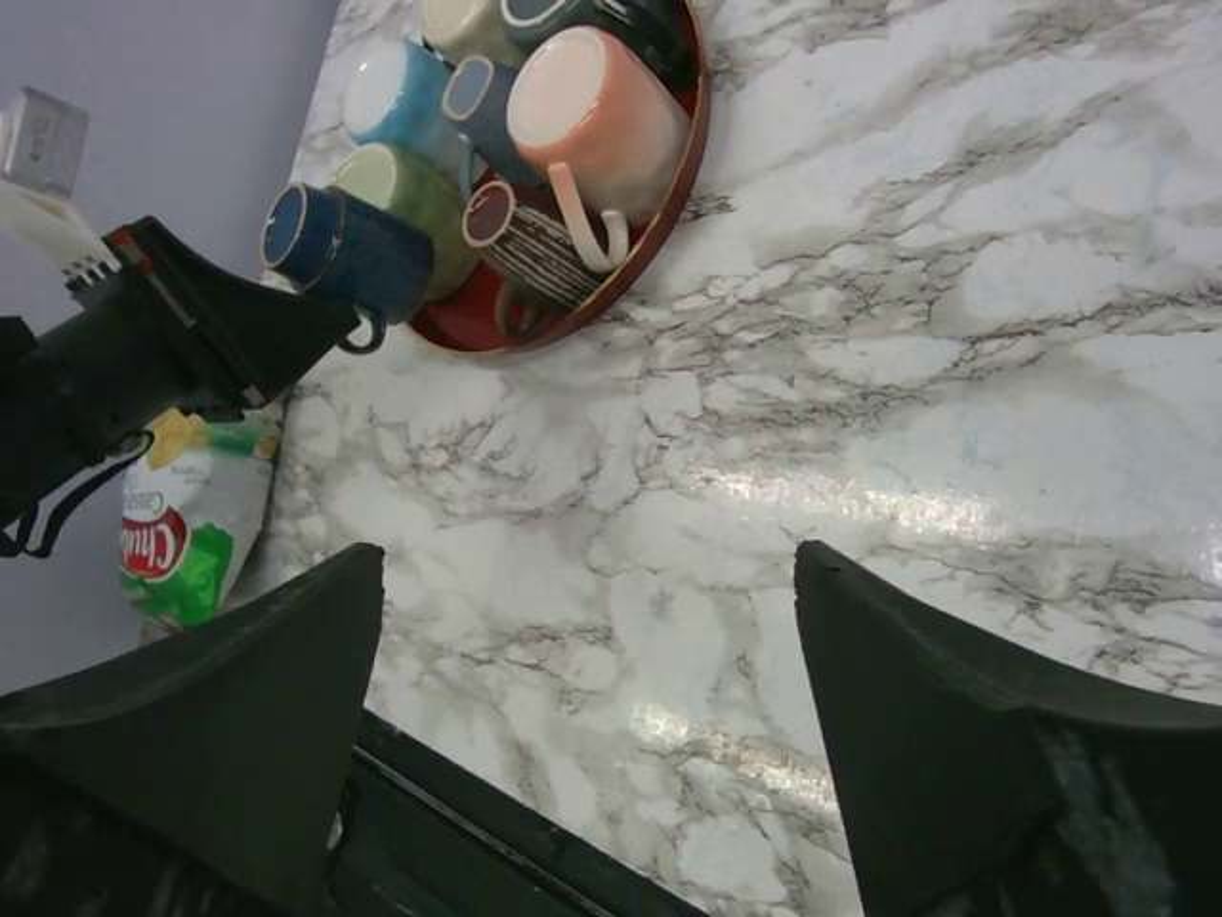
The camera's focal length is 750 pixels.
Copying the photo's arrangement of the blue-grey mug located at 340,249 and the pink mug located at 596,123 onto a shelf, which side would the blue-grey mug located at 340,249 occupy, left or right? Left
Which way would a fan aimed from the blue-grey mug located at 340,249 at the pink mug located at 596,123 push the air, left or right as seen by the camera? Right
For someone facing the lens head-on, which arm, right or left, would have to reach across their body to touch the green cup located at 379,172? Left
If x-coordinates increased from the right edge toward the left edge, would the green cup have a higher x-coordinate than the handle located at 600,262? Yes
